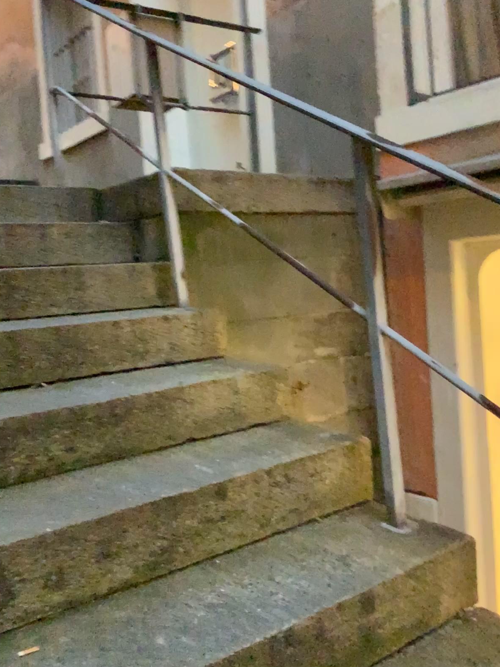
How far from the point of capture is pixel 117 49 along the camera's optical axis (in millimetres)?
3387

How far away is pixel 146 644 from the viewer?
1145mm

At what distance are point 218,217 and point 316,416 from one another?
0.96 m

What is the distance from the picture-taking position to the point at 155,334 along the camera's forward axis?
2.11m

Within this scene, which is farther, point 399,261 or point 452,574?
point 399,261

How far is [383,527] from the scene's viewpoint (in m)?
1.62

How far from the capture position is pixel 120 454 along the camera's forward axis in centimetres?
169

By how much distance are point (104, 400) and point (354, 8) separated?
7.54ft

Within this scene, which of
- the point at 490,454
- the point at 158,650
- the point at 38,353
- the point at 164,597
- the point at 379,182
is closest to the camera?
the point at 158,650

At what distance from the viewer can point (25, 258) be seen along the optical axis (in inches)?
90.7

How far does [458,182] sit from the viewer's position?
2341 mm

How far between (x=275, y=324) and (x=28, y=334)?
1.18 meters

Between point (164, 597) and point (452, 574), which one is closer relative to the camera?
point (164, 597)

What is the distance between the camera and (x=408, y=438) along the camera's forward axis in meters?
3.00

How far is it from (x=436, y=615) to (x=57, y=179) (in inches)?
89.9

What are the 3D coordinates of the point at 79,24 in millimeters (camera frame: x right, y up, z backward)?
(-871, 1578, -3351)

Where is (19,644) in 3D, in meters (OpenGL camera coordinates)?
(-0.40, -0.53, -1.17)

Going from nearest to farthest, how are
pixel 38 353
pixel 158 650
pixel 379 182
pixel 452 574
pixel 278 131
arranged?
pixel 158 650 < pixel 452 574 < pixel 38 353 < pixel 379 182 < pixel 278 131

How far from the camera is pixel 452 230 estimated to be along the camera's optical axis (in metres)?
2.76

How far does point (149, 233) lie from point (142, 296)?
0.98 ft

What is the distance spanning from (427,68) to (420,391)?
1.50 meters

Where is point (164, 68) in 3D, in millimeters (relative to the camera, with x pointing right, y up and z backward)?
(-500, 1556, -3873)

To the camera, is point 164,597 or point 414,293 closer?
point 164,597
